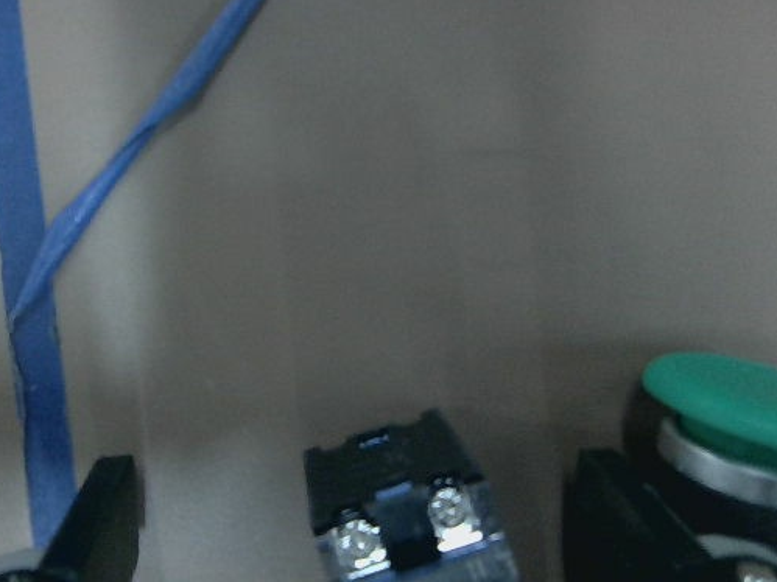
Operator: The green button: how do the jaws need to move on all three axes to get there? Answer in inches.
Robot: The hand-frame displacement from the fingertips to the green button is 2.7 inches to the right, 1.0 inches up and 0.9 inches back.
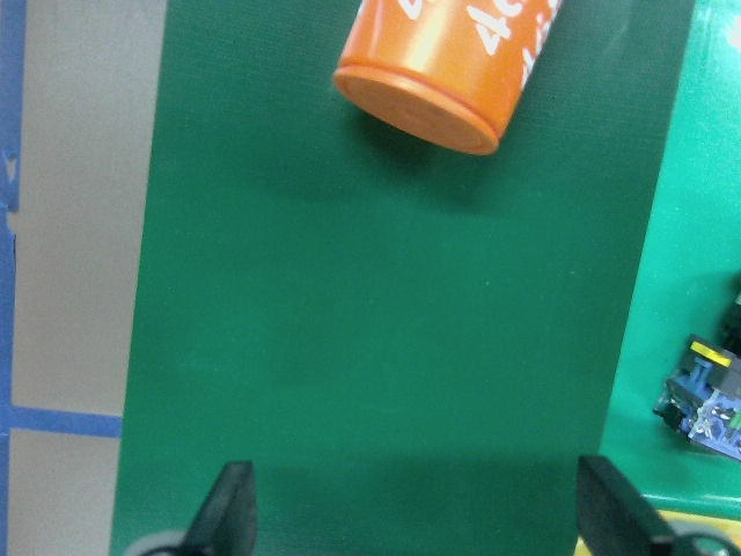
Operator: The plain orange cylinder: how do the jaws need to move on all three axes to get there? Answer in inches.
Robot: The hand-frame displacement from the fingertips to the plain orange cylinder is 0.2 inches to the right, 4.3 inches up and 1.1 inches back.
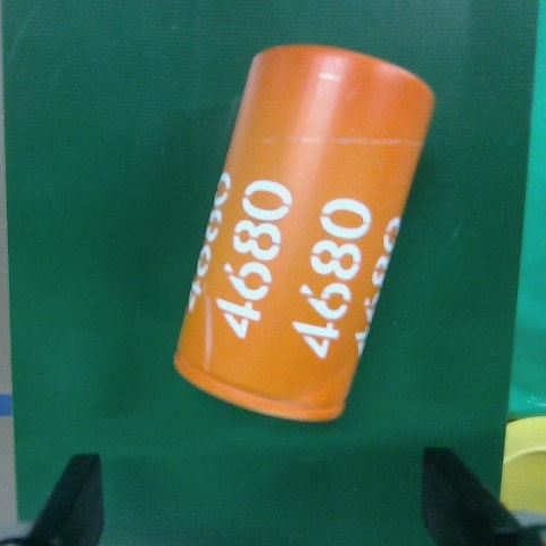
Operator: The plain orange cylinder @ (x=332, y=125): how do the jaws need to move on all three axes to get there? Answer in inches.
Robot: The hand-frame displacement from the fingertips to the plain orange cylinder is 0.5 inches to the right, 3.7 inches up and 1.3 inches back.
